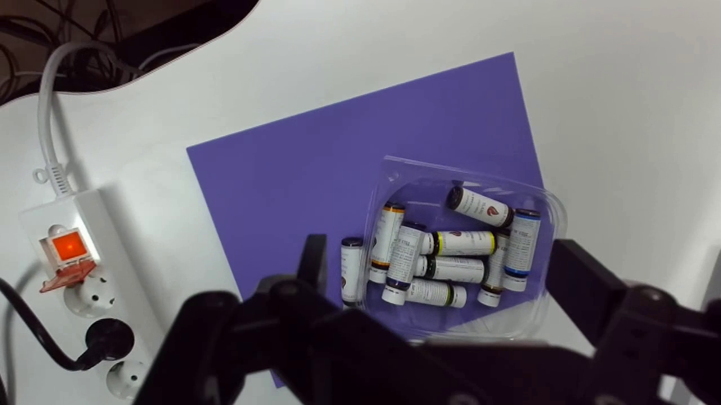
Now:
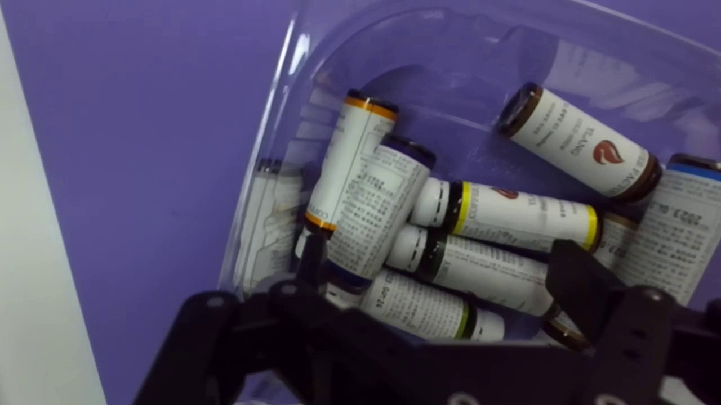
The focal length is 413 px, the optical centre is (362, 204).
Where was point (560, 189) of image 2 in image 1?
[477, 226]
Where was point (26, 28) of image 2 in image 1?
[216, 198]
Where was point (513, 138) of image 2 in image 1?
[455, 210]
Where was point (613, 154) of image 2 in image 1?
[494, 211]
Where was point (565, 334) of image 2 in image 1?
[491, 287]
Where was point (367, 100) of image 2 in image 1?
[391, 207]
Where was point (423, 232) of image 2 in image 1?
[424, 257]
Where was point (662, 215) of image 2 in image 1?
[515, 234]
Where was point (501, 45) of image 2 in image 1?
[441, 169]
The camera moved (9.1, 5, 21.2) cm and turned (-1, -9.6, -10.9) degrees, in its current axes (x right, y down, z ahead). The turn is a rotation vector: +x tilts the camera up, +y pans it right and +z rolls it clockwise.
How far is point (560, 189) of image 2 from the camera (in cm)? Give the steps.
Same point in image 1: (477, 226)
Lens distortion: small
Without the rotation = (477, 226) rotated by (1, 9.6, 10.9) degrees = (549, 249)
Shift in y = 249 − 189 = 60 px
Pixels from centre = 249 − 204 = 45 px
Depth = (focal length × move down − pixels from centre × move ahead) / shift = (413 × 5 − 45 × 21.2) / 60 = (2065 − 954) / 60 = 1111 / 60 = 18.5 cm
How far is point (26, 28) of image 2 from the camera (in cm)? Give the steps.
Same point in image 1: (216, 198)
Lens distortion: small
Without the rotation = (216, 198) rotated by (1, 9.6, 10.9) degrees = (294, 171)
Shift in x = 294 − 26 = 268 px
Pixels from centre = 294 − 362 = -68 px
Depth = (focal length × move right − pixels from centre × move ahead) / shift = (413 × 9.1 − (-68) × 21.2) / 268 = (3758.3 − (-1441.6)) / 268 = 5199.9 / 268 = 19.4 cm
